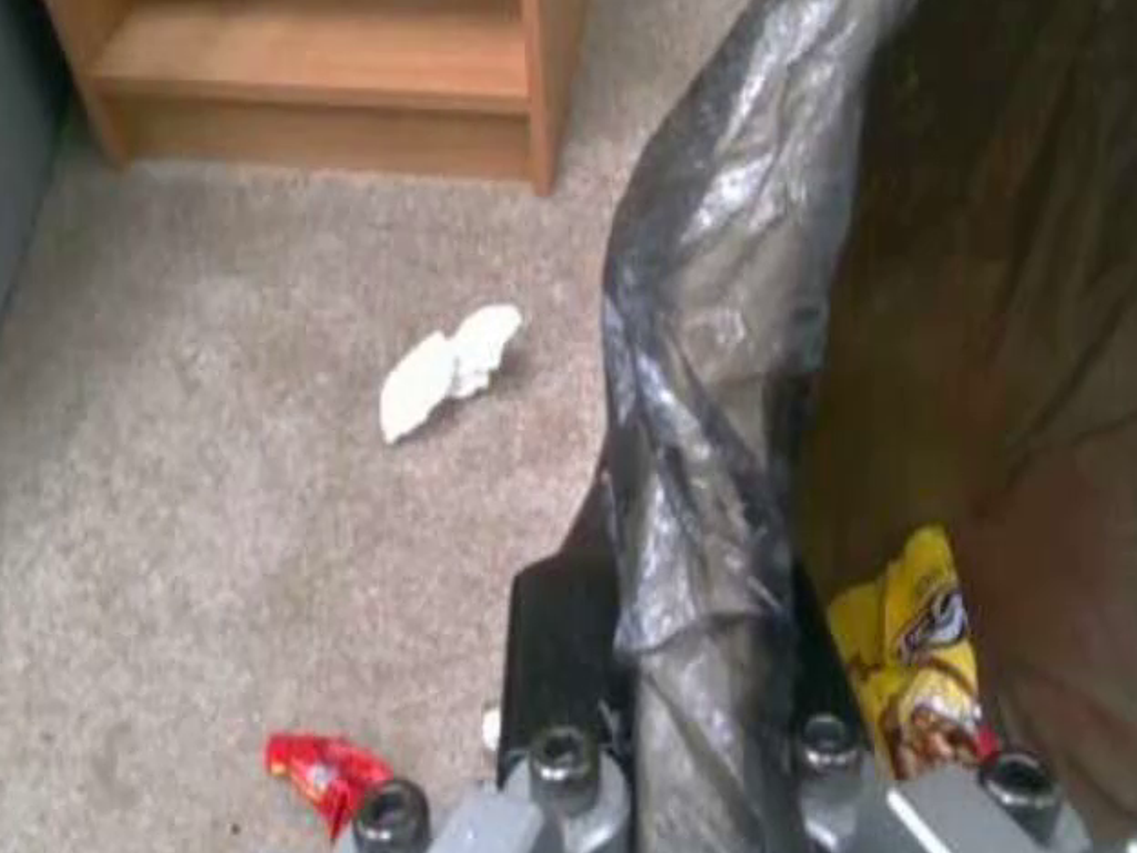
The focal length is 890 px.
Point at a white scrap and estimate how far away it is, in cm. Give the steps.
Location: (443, 369)
Opposite edges: (379, 407), (519, 325)
Span in pixels = sqrt((519 - 379)**2 + (407 - 325)**2) = 162 px
Physical span ~ 11.1 cm
Distance from the camera = focal length * physical span / span in pixels = 890 * 11.1 / 162 = 61.0 cm
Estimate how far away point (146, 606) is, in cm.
59.0
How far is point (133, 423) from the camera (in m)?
0.668
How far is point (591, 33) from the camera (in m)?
0.883
